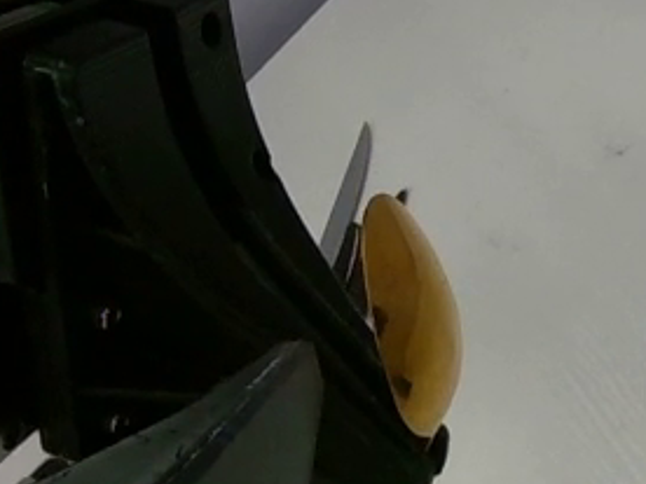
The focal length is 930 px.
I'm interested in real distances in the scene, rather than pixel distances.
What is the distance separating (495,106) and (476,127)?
0.018 metres

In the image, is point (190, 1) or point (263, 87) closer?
point (190, 1)

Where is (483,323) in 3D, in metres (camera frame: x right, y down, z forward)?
(0.091, 0.047, 0.520)

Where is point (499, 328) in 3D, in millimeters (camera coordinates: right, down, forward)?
(99, 49, 512)

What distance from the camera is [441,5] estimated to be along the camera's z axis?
24.97 inches

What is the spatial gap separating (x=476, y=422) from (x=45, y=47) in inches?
14.89

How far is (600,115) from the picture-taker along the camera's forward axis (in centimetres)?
52.1

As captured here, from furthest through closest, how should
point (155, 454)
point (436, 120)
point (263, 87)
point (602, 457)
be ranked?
point (263, 87) > point (436, 120) > point (602, 457) > point (155, 454)

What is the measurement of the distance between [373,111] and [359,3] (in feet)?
0.332

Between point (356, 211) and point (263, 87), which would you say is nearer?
point (356, 211)

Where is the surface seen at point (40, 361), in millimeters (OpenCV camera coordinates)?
(-57, 24, 201)

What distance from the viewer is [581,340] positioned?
0.477 metres

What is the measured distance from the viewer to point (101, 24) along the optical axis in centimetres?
18.2

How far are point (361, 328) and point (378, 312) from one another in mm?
21

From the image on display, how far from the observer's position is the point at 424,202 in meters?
0.578

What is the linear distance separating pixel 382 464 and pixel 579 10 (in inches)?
16.93

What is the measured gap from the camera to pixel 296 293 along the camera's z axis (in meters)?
0.207

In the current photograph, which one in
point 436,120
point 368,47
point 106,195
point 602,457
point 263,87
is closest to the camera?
point 106,195

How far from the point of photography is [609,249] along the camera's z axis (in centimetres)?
48.6

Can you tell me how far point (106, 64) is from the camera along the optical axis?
0.565ft

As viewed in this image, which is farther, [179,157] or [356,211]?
[356,211]

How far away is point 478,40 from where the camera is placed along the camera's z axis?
600 mm

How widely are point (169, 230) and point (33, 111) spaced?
0.033 metres
